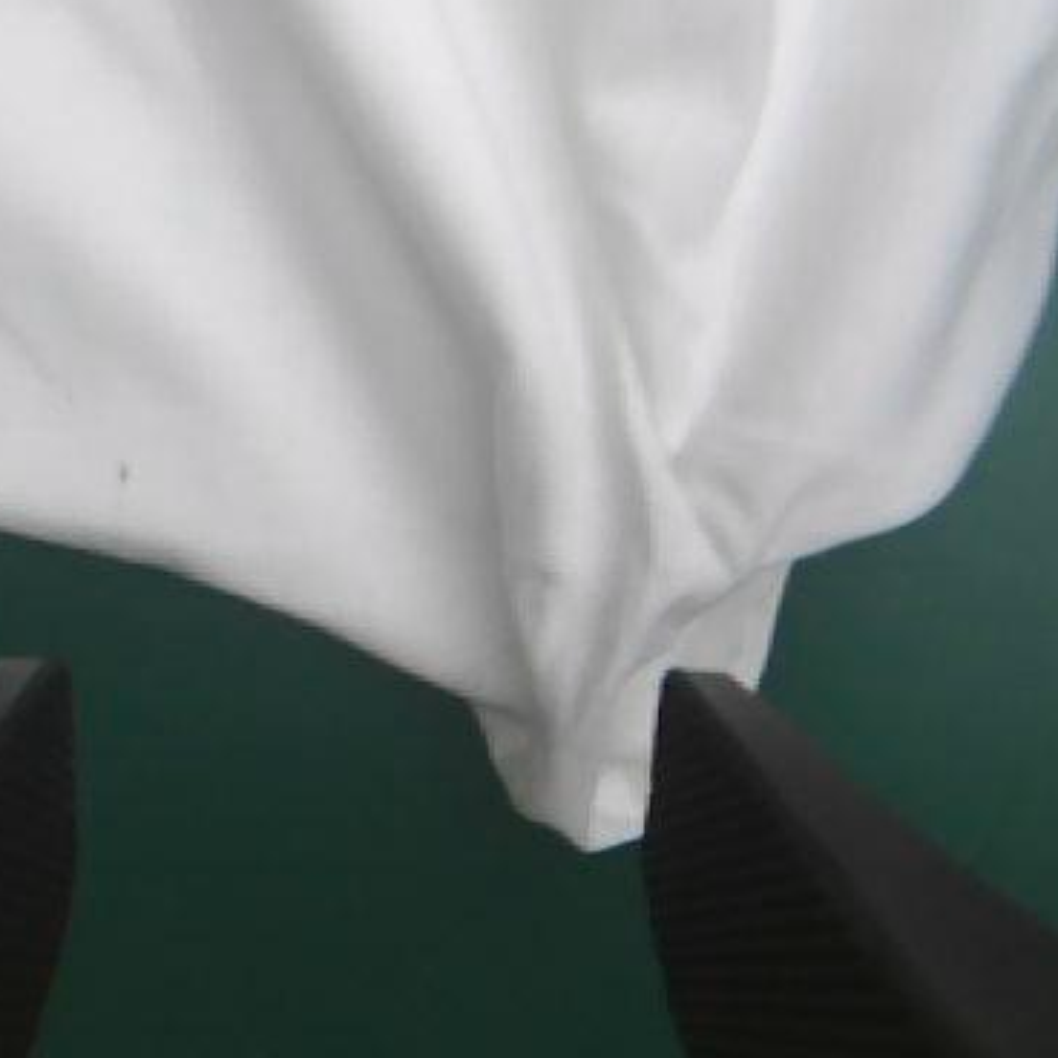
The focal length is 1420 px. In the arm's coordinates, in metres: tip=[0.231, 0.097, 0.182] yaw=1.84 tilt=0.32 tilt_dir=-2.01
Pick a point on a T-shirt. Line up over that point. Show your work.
T-shirt: pixel (291, 145)
Going straight down, the gripper lands at: (495, 538)
Offset right in the image: about -0.035 m
Offset up in the image: about 0.054 m
Image right, in the arm's axes = (cos(yaw), sin(yaw)) = (cos(1.84), sin(1.84)) = (-0.266, 0.964)
Image up, in the arm's axes = (-sin(yaw), cos(yaw)) = (-0.964, -0.266)
Move = offset right * image right + offset up * image up = -0.035 * (-0.266, 0.964) + 0.054 * (-0.964, -0.266) = (-0.043, -0.048) m
New position = tip + move = (0.231, 0.097) + (-0.043, -0.048) = (0.188, 0.049) m
Length of the move = sqrt((-0.043)^2 + (-0.048)^2) = 0.064 m
Lined up before moving (within 0.02 m)? 0.064 >= 0.02, so no
